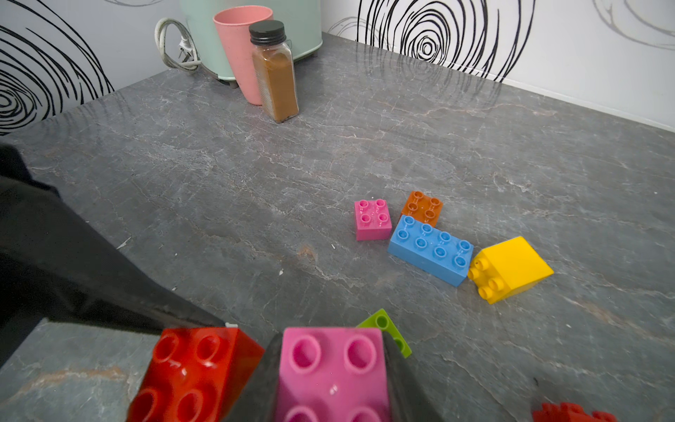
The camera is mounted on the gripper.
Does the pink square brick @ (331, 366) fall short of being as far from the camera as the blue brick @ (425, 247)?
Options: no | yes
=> yes
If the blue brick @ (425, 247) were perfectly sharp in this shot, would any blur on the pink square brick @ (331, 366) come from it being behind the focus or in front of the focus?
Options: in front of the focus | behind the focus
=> in front of the focus
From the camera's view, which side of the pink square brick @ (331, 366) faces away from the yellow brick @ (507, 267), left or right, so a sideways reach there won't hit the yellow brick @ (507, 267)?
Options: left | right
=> left
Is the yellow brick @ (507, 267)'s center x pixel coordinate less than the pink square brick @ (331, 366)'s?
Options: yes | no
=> no
